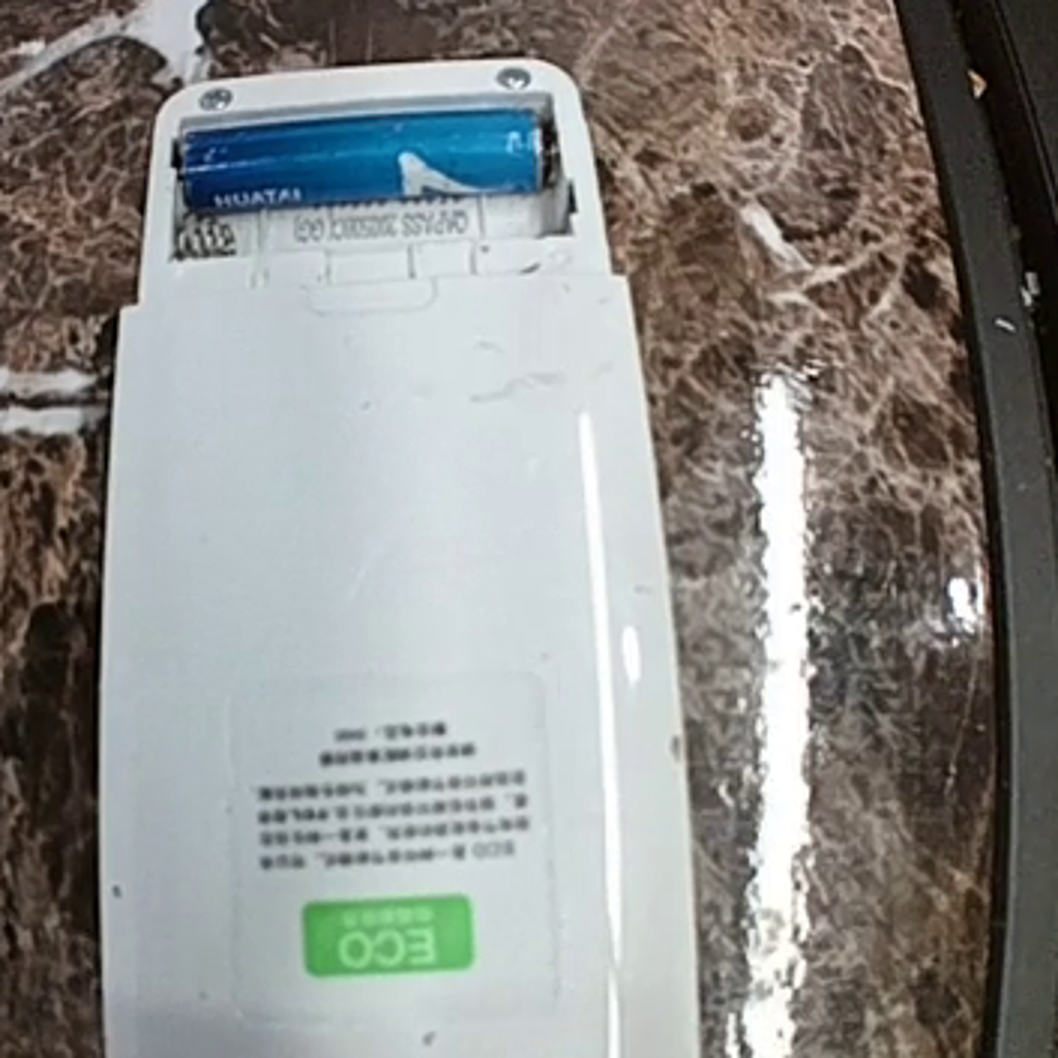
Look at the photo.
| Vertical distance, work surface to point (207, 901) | 1.9 cm |
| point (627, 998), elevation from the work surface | 1.8 cm |
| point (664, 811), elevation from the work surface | 1.7 cm |
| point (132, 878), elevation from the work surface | 1.9 cm |
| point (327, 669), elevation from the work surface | 1.8 cm |
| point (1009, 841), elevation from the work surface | 0.0 cm |
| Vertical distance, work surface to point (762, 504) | 0.0 cm |
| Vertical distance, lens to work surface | 10.8 cm |
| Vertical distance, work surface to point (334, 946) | 1.8 cm |
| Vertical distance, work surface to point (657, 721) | 1.7 cm |
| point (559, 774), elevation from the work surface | 1.8 cm |
